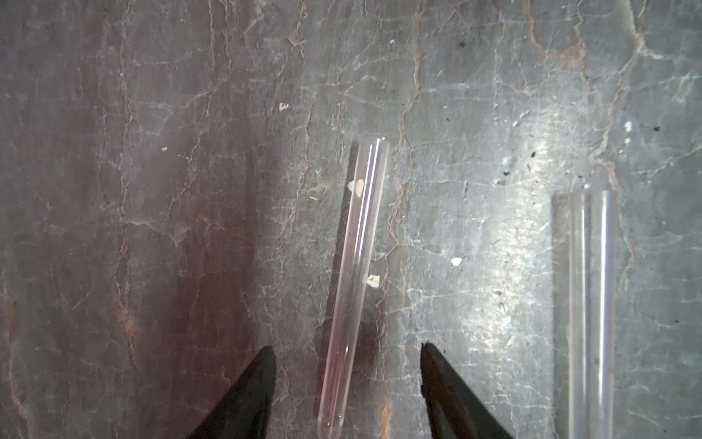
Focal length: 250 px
### The test tube at pixel (371, 160): nearer than 2 in to the end effector's fingertips? Yes or no?
no

